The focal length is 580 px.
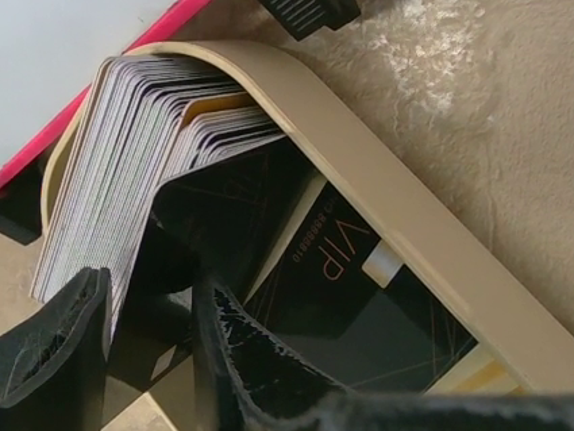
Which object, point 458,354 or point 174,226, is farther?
point 458,354

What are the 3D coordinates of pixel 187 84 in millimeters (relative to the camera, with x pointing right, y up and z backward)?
(-26, 34, -149)

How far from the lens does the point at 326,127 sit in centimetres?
15.1

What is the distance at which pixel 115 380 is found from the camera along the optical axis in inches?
5.93

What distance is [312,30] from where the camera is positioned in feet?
0.449

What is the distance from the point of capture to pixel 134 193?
0.478ft

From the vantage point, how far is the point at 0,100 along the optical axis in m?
0.176

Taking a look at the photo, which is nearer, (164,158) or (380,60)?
(164,158)

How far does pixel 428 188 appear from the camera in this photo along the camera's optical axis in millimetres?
168

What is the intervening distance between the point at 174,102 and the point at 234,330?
2.55 inches

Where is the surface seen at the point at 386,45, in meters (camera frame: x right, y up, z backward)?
(0.026, 0.046, -0.161)

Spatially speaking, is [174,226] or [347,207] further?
[347,207]

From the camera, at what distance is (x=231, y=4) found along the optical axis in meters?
0.176

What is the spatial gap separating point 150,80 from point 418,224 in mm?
75

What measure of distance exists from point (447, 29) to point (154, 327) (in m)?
0.108

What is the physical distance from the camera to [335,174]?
0.455 ft

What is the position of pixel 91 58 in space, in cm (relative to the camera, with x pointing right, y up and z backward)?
(-5.7, 4.6, -16.1)

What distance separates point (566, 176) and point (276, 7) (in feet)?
0.267

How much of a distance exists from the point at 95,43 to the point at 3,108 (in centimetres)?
4.8

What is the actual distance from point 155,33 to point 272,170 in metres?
0.049

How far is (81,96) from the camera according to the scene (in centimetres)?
17.3
